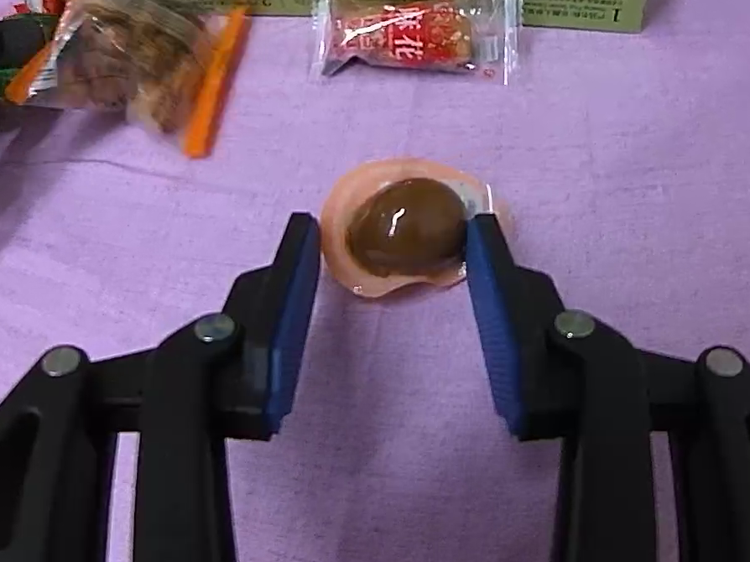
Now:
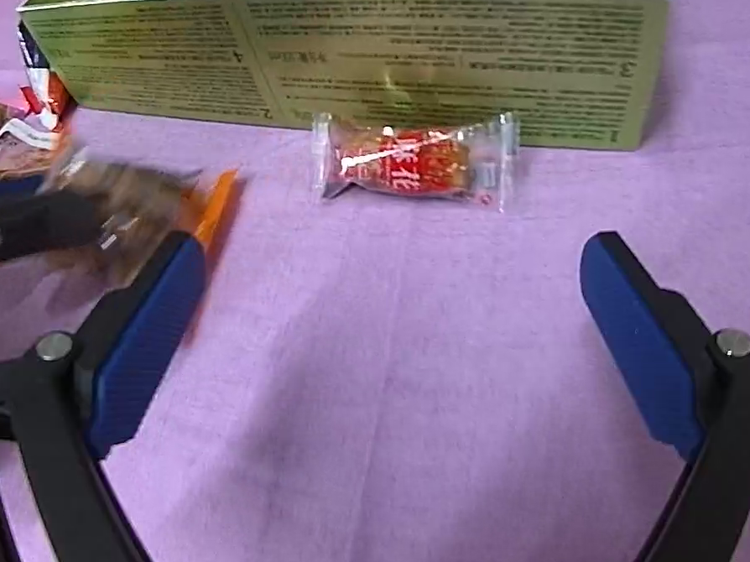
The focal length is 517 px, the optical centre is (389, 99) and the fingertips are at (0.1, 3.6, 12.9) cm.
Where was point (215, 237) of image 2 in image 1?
[208, 117]
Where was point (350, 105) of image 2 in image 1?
out of view
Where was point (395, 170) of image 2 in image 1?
[398, 39]
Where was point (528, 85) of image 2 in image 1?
out of view
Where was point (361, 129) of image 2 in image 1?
[362, 8]
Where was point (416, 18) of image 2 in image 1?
out of view
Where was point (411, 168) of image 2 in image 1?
[414, 35]
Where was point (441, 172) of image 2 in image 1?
[445, 40]
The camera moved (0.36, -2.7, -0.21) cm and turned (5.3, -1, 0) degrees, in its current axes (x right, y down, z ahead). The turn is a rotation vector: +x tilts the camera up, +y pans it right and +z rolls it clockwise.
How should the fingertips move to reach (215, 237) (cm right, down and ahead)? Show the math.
Match in image 1: (208, 117)
Lens distortion: too large to triangulate
Depth by eye: about 17.7 cm
Right of the camera: about -6.4 cm
Down from the camera: about 5.1 cm
Offset = (right, down, depth) - fingertips = (-6.4, 5.1, 17.7) - (0.1, 3.6, 12.9) = (-6.5, 1.5, 4.8) cm
Would closing now pinch that exact spot? no
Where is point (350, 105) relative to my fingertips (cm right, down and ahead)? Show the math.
Match in image 1: out of view, so can't triangulate
Depth by eye: about 19.1 cm
Right of the camera = (x - centre x) * depth / focal length = (350 - 389) * 19.1 / 517 = -1.4 cm
Down from the camera = (y - centre y) * depth / focal length = (105 - 99) * 19.1 / 517 = 0.2 cm
Offset = (right, down, depth) - fingertips = (-1.4, 0.2, 19.1) - (0.1, 3.6, 12.9) = (-1.5, -3.4, 6.2) cm
Would closing now pinch that exact spot? no
